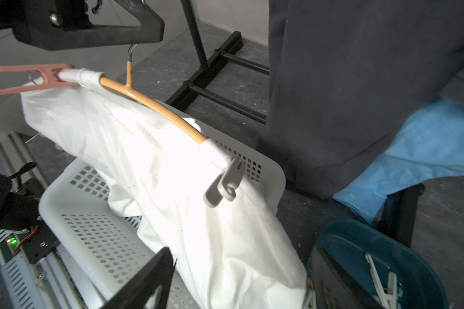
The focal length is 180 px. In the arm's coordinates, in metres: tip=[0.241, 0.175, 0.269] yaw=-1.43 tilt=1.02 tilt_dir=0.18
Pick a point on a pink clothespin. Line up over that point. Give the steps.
Pink clothespin: pixel (48, 71)
Going straight down, the gripper lands at: (255, 267)
Offset right in the picture ≈ -0.221 m
Offset up in the picture ≈ 0.168 m
Picture right, in the arm's axes = (cos(yaw), sin(yaw)) = (cos(-1.43), sin(-1.43)) = (0.140, -0.990)
Picture up, in the arm's axes = (-sin(yaw), cos(yaw)) = (0.990, 0.140)
Move = offset right × picture right + offset up × picture up = -0.221 × (0.140, -0.990) + 0.168 × (0.990, 0.140) = (0.135, 0.242) m
Target = tip + move = (0.241, 0.175) + (0.135, 0.242) = (0.376, 0.417) m
Length of the move = √(0.135² + 0.242²) = 0.277 m
Lined up to begin with (within 0.02 m)? 0.277 ≥ 0.02, so no
